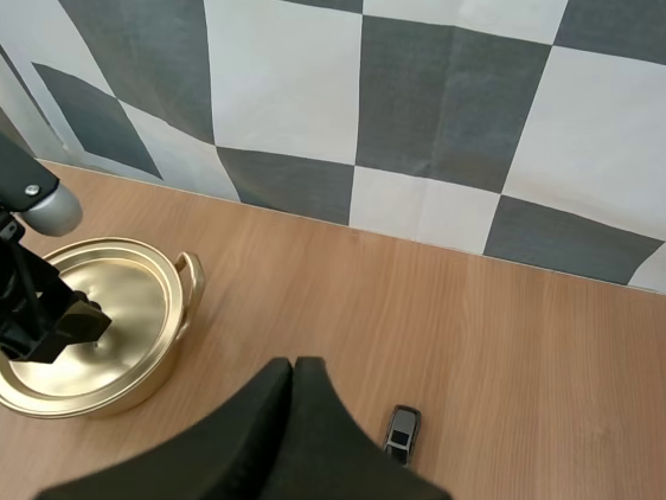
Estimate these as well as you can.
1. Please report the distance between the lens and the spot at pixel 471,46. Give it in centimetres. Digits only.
37.3
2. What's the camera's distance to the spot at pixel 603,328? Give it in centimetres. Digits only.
45.7
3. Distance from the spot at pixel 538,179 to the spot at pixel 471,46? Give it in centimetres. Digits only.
14.2
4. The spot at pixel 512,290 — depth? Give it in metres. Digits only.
0.487
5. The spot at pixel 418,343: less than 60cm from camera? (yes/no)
yes
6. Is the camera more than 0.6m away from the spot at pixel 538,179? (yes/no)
no
